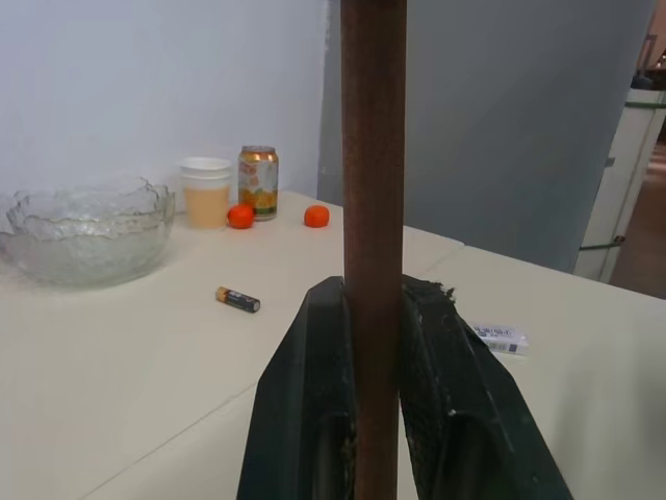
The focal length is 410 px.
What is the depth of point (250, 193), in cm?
65.9
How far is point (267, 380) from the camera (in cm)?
6.6
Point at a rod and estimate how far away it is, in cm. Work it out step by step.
Pixel: (374, 188)
Opposite edges: (343, 250), (402, 250)
Size in the image = 402 - 343 = 59 px
True size ≈ 1.1 cm
Depth = focal length · true size / size in the image = 410 · 1.1 / 59 = 7.6 cm
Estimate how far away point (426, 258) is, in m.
0.574
